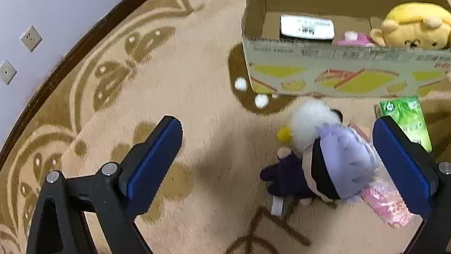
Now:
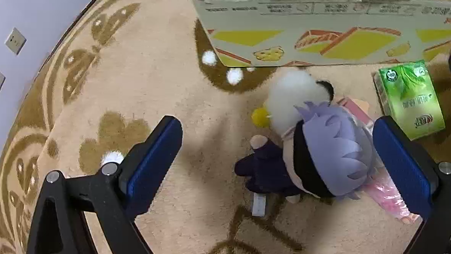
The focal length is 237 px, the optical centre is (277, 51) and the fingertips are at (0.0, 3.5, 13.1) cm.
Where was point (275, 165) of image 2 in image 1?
[296, 172]
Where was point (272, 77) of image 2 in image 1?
[293, 104]
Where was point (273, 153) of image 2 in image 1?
[295, 162]
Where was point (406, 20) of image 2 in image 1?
[403, 64]
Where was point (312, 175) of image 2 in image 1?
[325, 179]
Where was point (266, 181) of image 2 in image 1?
[286, 185]
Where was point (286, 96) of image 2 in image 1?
[307, 118]
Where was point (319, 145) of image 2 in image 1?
[332, 156]
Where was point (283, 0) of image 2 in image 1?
[313, 46]
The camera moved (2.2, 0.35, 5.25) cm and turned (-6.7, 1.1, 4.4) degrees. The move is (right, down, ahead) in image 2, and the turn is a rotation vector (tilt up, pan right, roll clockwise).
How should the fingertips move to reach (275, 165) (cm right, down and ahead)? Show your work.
Same point in image 1: (296, 172)
Lens distortion: too large to triangulate
Depth: about 15.9 cm
Right of the camera: about -0.2 cm
Down from the camera: about 8.4 cm
From the fingertips = (right, down, depth) - fingertips = (-0.2, 8.4, 15.9) - (0.0, 3.5, 13.1) = (-0.2, 4.9, 2.8) cm
If I closed now, would that point be between the fingertips? no
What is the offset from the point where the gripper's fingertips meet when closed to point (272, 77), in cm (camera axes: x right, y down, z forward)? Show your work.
Same point in image 1: (293, 104)
Lens distortion: small
Without the rotation = (293, 104) rotated by (6.7, -1.1, -4.4) degrees = (291, 74)
Disparity in x = 291 - 272 = 19 px
Pixels from centre = 291 - 277 = 14 px
Depth = (focal length * move right - pixels from centre * move ahead) / disparity = (237 * 2.2 - 14 * 5.25) / 19 = (521.4 - 73.5) / 19 = 447.9 / 19 = 23.6 cm
Right of the camera = (x - centre x) * depth / focal length = (272 - 277) * 23.6 / 237 = -0.5 cm
Down from the camera = (y - centre y) * depth / focal length = (77 - 51) * 23.6 / 237 = 2.6 cm
From the fingertips = (right, down, depth) - fingertips = (-0.5, 2.6, 23.6) - (0.0, 3.5, 13.1) = (-0.5, -0.9, 10.5) cm
If I closed now, would that point be between the fingertips? no
